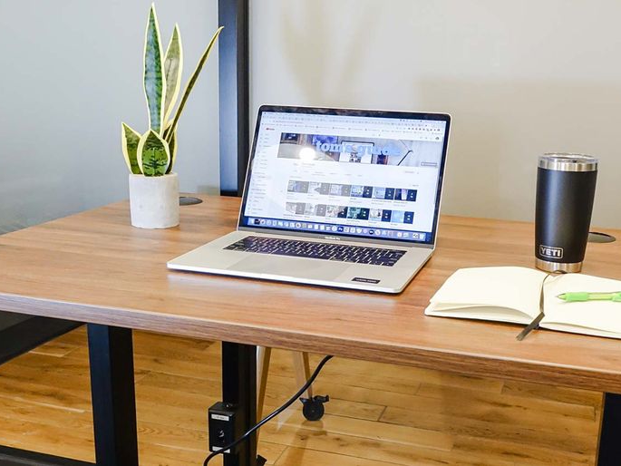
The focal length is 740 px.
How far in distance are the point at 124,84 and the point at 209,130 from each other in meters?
0.29

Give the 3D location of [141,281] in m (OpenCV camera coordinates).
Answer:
(-0.23, 0.07, 1.04)

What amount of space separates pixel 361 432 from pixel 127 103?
1102 millimetres

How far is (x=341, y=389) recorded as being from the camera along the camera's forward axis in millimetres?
2104

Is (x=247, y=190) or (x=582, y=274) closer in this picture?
(x=582, y=274)

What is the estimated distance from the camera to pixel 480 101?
172 centimetres

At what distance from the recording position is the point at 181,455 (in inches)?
70.5

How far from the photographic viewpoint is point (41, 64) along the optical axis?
205 centimetres

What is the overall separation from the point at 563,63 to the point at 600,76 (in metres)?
0.09

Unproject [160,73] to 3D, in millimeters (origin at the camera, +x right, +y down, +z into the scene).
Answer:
(-282, -299, 1408)

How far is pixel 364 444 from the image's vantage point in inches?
71.5

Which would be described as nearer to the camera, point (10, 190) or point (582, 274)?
point (582, 274)

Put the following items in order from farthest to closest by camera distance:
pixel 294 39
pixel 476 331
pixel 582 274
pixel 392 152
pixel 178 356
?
pixel 178 356 → pixel 294 39 → pixel 392 152 → pixel 582 274 → pixel 476 331

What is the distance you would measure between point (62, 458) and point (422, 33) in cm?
132

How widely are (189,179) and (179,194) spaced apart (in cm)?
30

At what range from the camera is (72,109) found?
2124 millimetres

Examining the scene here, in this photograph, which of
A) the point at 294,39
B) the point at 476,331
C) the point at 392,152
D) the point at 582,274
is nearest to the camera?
the point at 476,331

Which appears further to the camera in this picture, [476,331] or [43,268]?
[43,268]

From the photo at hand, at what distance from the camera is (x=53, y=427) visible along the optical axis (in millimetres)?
1952

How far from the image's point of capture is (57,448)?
1.85m

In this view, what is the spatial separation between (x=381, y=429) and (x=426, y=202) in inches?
33.9

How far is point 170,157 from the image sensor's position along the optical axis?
4.54ft

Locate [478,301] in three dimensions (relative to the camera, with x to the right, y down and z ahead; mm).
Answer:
(206, 84, 891)
